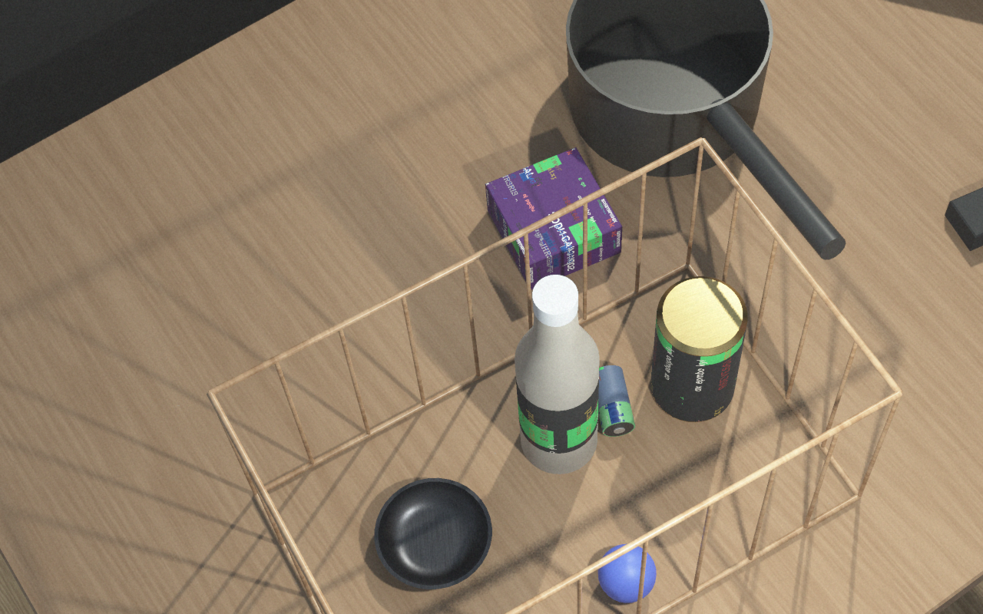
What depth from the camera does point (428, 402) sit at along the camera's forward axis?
128.6 centimetres

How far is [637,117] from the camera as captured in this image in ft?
4.304

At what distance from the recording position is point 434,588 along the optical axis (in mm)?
1197

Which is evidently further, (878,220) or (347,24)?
(347,24)

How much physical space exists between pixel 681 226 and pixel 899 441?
254 millimetres

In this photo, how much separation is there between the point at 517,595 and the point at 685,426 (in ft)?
0.621

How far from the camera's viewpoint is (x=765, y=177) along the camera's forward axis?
1.253 m

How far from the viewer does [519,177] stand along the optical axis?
1340 mm

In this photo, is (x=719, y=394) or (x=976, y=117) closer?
(x=719, y=394)

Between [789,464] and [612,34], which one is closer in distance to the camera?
[789,464]

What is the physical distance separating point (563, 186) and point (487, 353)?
152mm

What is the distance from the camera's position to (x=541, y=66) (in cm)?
144.6

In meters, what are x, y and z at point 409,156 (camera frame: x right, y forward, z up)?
(-0.071, 1.407, 0.130)

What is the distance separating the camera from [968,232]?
1323 millimetres

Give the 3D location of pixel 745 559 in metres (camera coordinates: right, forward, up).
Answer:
(0.189, 1.212, -0.188)

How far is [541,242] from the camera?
4.294 feet

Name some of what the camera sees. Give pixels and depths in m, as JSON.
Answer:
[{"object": "box", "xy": [544, 197], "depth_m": 1.329}, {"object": "bowl", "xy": [433, 533], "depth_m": 1.234}]

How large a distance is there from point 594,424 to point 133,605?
37.2cm
